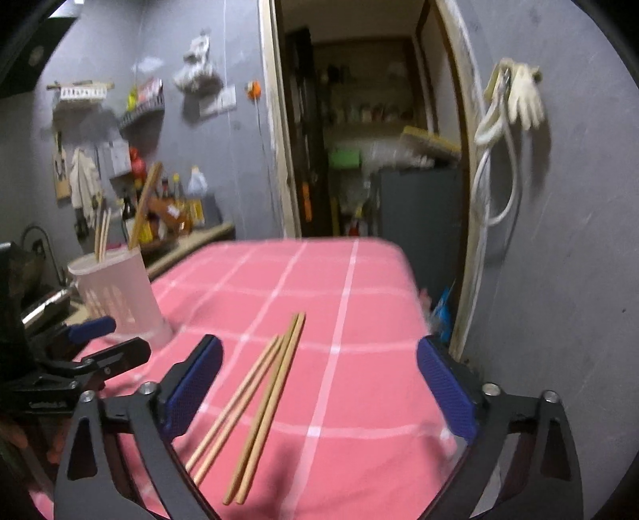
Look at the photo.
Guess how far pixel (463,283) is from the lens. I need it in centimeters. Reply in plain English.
Pixel (463,283) sits about 90.6 cm away.

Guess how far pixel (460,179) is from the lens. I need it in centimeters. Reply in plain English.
Roughly 103.8 cm from the viewpoint.

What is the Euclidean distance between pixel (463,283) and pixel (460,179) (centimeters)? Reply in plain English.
approx 54.4 cm

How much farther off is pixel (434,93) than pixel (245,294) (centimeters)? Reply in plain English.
That's about 97.9 cm.

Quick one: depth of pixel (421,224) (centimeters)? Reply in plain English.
About 114.7 cm.

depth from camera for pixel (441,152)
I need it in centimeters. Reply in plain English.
The camera is 103.2 cm from pixel (441,152).

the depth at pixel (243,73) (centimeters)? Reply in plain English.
Looks like 68.3 cm.

